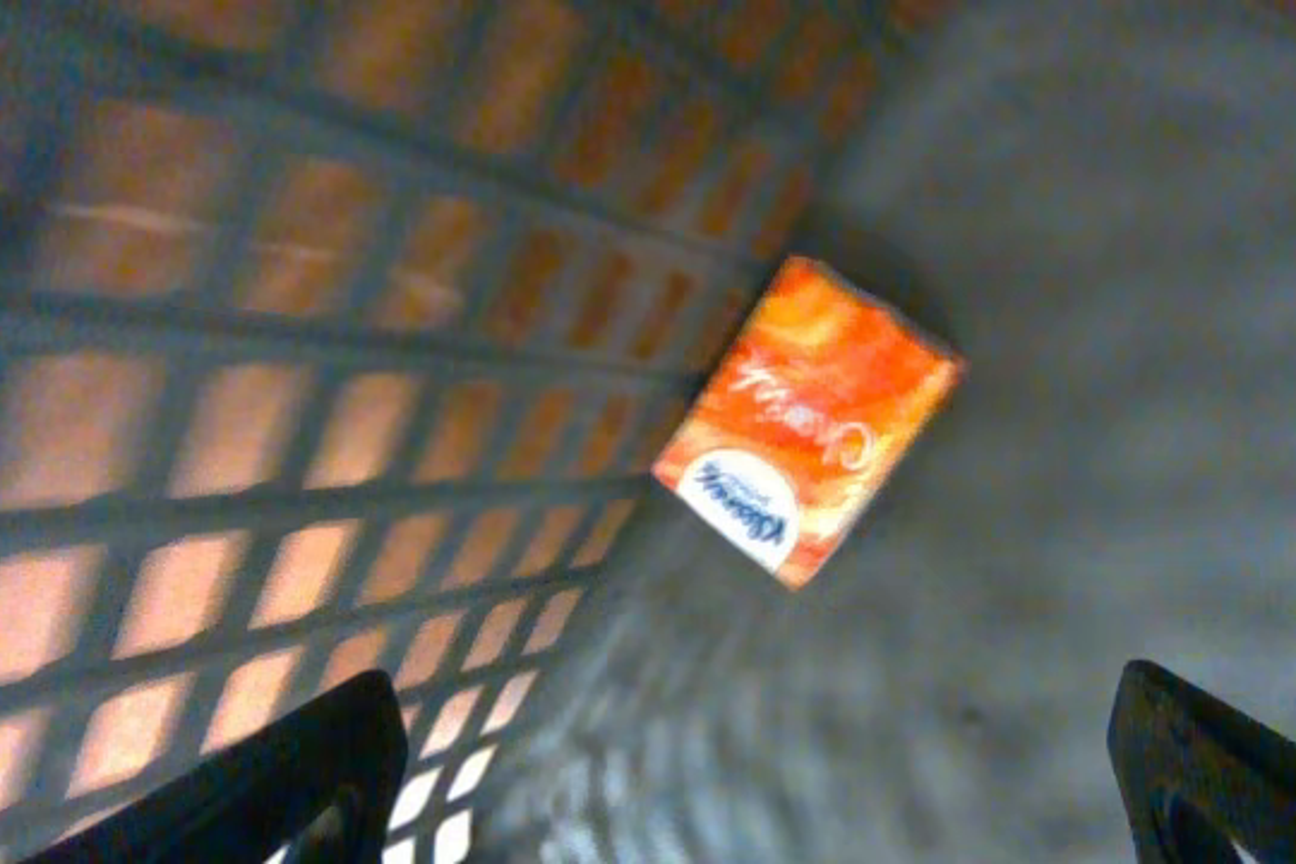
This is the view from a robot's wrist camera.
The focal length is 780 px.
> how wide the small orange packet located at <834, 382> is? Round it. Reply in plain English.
From the image, the width of the small orange packet located at <834, 382> is estimated at 0.05 metres.
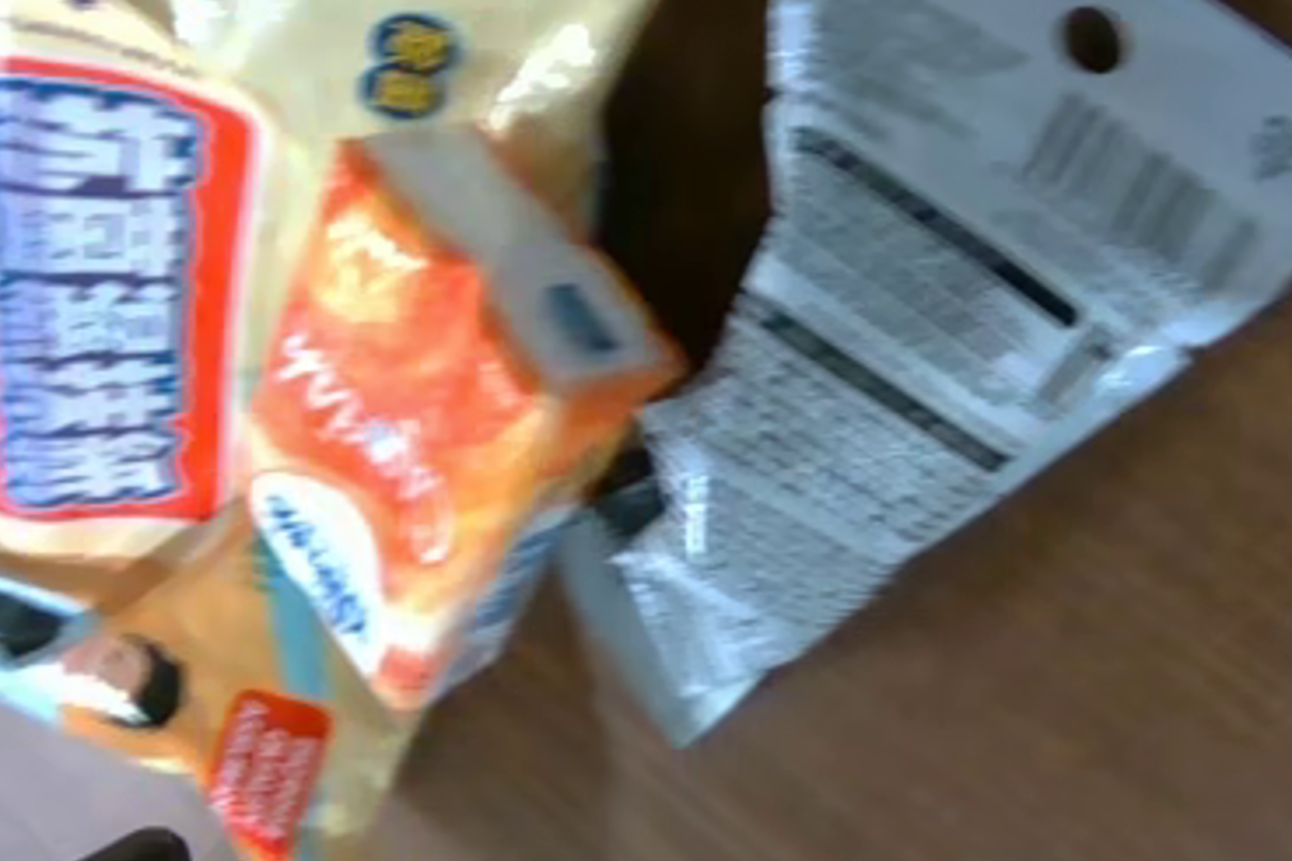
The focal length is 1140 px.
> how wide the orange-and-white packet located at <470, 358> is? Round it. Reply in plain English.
From the image, the width of the orange-and-white packet located at <470, 358> is estimated at 0.05 metres.
